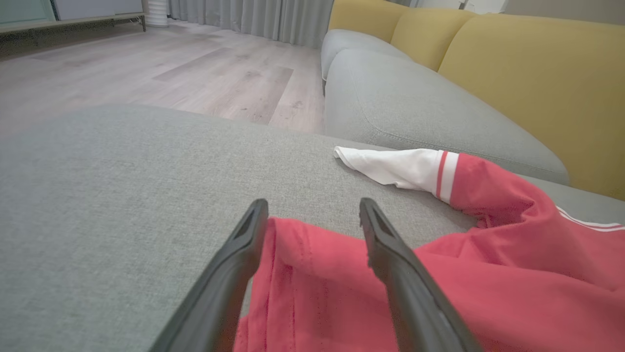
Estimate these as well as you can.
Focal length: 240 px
Query: i need the depth for pixel (x=170, y=33)
Result: 2.333 m.
Query: Distance from the yellow backrest at (x=536, y=73) to the wood floor at (x=146, y=64)?
Result: 2.010 m.
Query: When you look at this picture and think about how far things are from the camera, which would you say is nearer, the wood floor at (x=146, y=64) or the yellow backrest at (x=536, y=73)?
Result: The yellow backrest.
Query: Pixel (x=561, y=311) — depth?
Result: 0.129 m.
Query: Pixel (x=495, y=276) and pixel (x=220, y=211): which is further from the camera?
Result: Pixel (x=220, y=211).
Query: What's the distance between pixel (x=531, y=80) and pixel (x=220, y=211)?
Result: 1.060 m.
